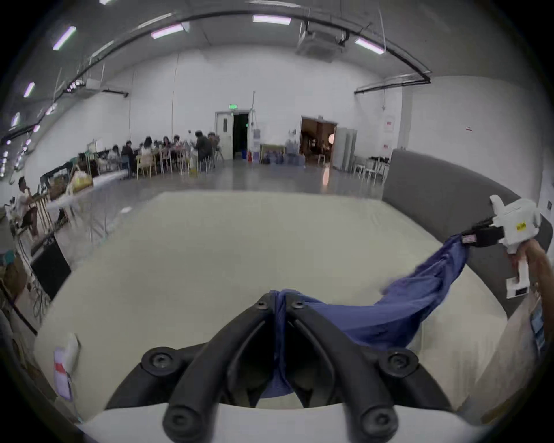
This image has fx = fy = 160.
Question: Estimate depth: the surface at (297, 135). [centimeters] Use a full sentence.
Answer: The surface at (297, 135) is at a depth of 629.6 centimeters.

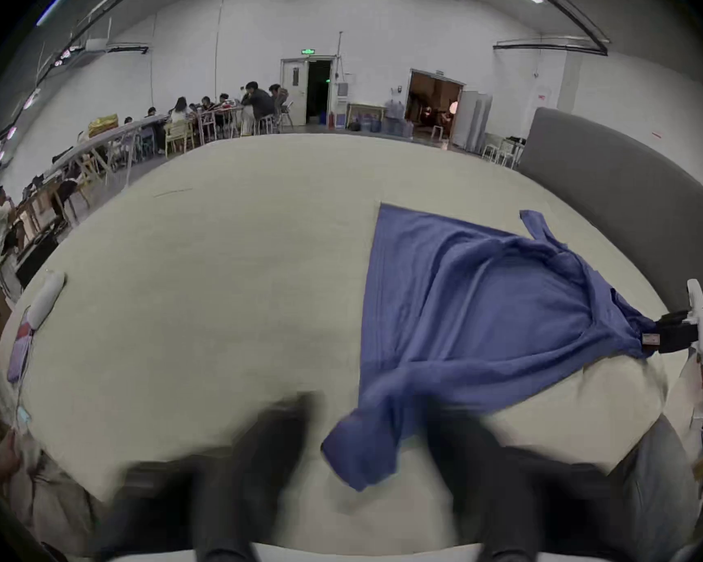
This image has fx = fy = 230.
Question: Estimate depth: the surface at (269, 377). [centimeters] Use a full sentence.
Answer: The surface at (269, 377) is at a depth of 16.2 centimeters.

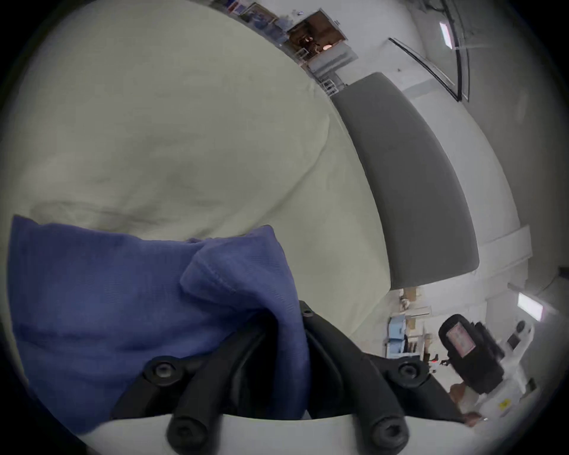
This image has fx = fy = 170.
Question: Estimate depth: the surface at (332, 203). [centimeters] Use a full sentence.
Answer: The surface at (332, 203) is at a depth of 41.4 centimeters.

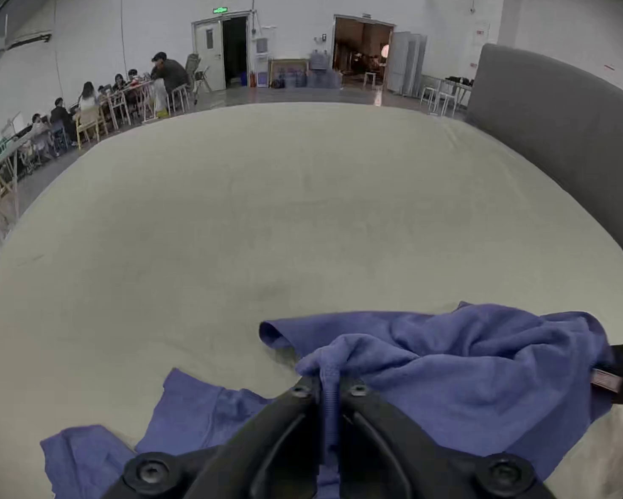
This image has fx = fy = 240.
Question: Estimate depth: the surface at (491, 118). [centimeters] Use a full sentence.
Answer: The surface at (491, 118) is at a depth of 87.9 centimeters.

